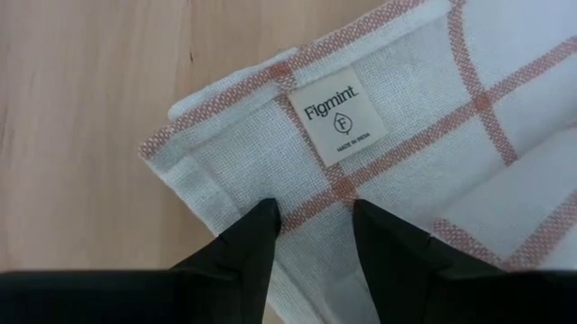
the small white tag at (339, 117) real width:
2.6 cm
